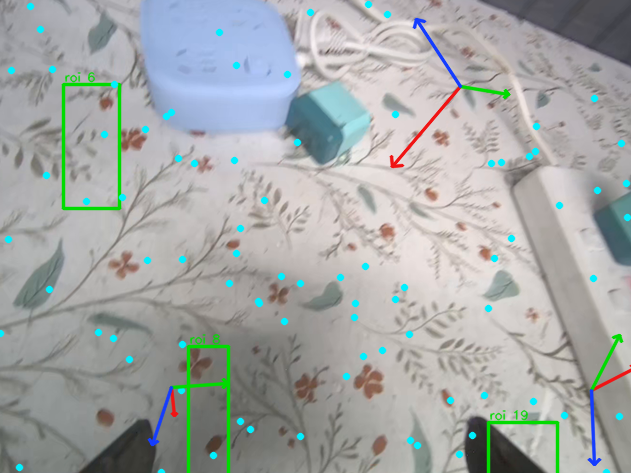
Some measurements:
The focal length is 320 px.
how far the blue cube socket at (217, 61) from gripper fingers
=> 204 mm
